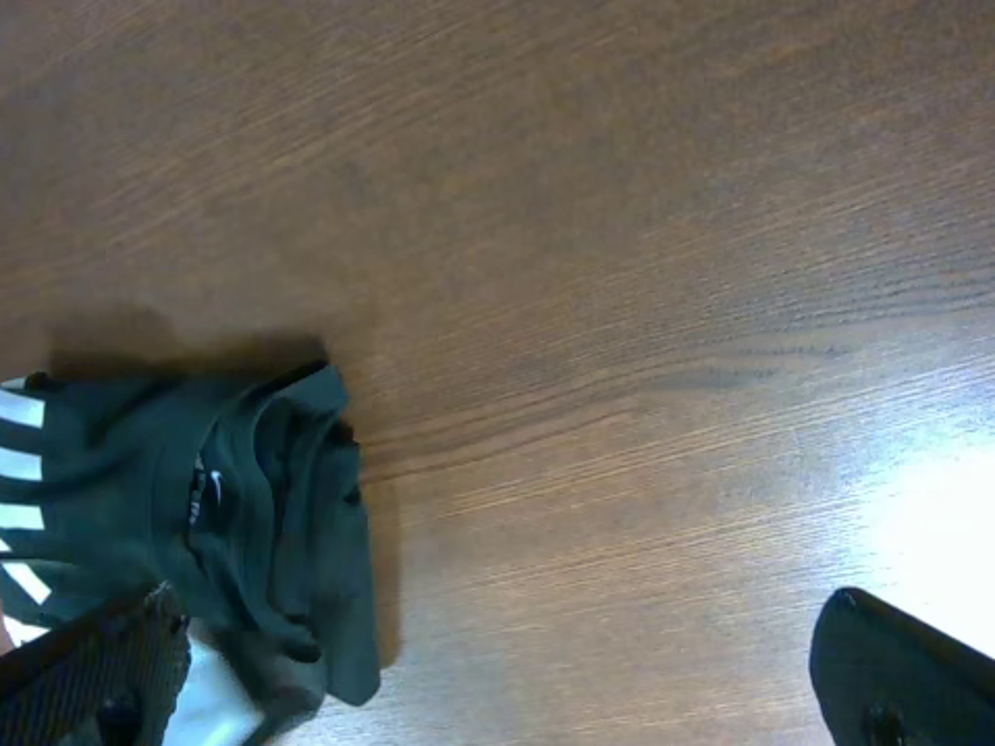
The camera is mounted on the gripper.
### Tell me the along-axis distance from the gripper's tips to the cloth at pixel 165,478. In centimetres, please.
23.2 cm.

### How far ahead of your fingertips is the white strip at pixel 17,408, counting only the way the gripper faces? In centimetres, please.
25.2 cm.

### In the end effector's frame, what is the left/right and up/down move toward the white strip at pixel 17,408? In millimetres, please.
Left: 266 mm and down: 100 mm.

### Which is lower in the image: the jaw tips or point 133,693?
Point 133,693.

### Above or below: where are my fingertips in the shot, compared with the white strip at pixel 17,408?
Below.

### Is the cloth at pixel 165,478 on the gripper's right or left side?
Left.

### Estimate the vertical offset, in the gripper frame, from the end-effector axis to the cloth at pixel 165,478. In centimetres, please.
Down: 13.2 cm.

